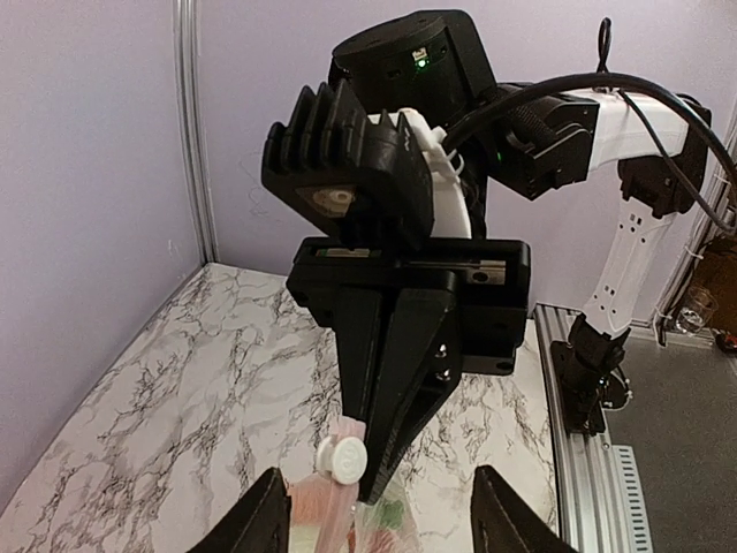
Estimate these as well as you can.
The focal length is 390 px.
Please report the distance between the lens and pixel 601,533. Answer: 36.5cm
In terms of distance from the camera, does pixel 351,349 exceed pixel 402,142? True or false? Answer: true
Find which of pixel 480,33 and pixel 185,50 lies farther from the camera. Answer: pixel 185,50
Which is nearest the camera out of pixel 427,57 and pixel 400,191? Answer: pixel 400,191
